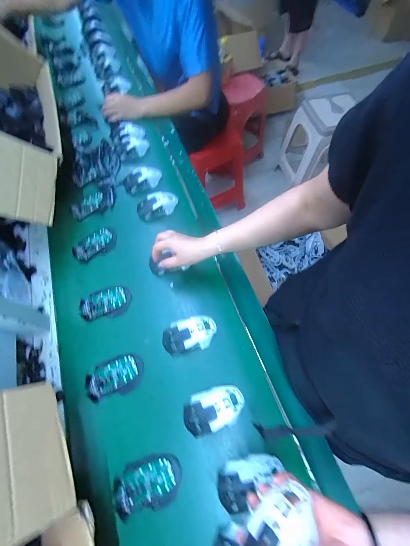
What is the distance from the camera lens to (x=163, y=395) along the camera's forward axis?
1.648 ft

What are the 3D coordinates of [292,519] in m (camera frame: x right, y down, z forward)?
(0.102, 0.289, 0.276)

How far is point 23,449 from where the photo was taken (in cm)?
32.5

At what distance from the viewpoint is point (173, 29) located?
683 millimetres

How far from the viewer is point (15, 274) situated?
0.541m

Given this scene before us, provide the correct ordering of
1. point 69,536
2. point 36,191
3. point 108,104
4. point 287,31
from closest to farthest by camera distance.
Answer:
1. point 69,536
2. point 36,191
3. point 108,104
4. point 287,31

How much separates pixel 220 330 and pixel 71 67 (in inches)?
49.30

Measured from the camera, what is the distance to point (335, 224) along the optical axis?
15.02 inches

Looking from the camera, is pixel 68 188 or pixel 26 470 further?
pixel 68 188

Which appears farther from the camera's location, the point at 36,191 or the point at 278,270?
the point at 278,270

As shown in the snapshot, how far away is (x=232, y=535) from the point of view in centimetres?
37.4

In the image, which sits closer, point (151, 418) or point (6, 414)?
point (6, 414)

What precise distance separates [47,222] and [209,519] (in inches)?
25.59

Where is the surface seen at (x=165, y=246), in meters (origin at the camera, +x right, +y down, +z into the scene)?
(-0.080, -0.054, 0.478)

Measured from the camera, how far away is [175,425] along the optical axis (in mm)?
468

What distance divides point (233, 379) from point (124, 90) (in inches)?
43.43

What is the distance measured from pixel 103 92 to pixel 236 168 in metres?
0.970

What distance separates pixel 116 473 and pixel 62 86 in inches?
50.66

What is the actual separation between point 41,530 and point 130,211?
637mm

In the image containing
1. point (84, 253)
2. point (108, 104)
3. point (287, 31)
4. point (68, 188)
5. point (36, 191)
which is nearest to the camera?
point (36, 191)

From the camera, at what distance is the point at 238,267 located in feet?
1.913

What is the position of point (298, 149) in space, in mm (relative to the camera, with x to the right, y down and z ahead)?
(716, -950, 1809)

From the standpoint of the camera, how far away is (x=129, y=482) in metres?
0.410
